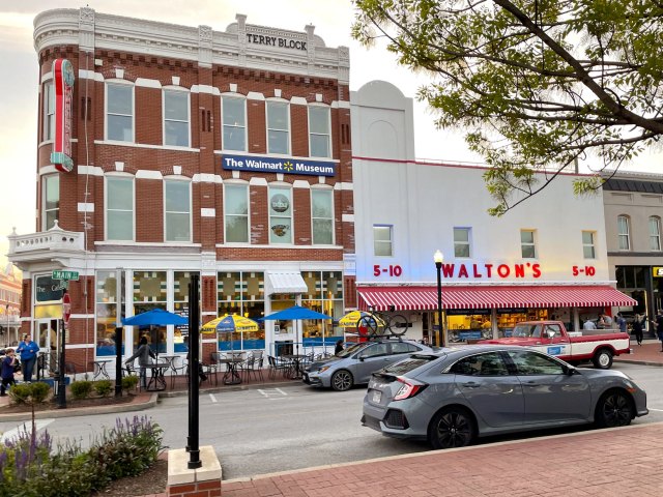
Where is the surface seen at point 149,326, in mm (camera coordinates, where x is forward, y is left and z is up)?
(22859, 6964, -2996)

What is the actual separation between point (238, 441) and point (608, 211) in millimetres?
27784

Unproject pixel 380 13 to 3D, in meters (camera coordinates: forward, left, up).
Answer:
(7.85, -0.65, 3.09)

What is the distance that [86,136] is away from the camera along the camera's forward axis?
22297 millimetres

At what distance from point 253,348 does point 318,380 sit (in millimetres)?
7374

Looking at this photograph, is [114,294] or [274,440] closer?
[274,440]

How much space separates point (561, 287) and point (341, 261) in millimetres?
11505

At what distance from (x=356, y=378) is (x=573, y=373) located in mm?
8493

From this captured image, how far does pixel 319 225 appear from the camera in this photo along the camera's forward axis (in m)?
25.7

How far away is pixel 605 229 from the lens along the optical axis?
31.4m

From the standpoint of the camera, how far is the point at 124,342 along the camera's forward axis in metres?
22.4

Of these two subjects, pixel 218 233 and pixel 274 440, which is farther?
pixel 218 233

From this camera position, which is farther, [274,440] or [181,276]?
[181,276]

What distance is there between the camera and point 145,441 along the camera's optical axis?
7391 millimetres

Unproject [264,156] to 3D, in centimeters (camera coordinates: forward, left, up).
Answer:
(2483, 278, 381)

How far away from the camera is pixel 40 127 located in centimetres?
2303

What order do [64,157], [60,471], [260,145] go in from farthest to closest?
[260,145] → [64,157] → [60,471]

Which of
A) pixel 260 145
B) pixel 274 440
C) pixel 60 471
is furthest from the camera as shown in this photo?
pixel 260 145

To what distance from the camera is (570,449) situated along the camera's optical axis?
25.4 ft

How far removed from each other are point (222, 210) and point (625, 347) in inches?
621

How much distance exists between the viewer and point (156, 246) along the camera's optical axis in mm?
23031

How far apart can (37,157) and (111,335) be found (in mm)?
7588

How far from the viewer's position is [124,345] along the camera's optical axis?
73.4ft
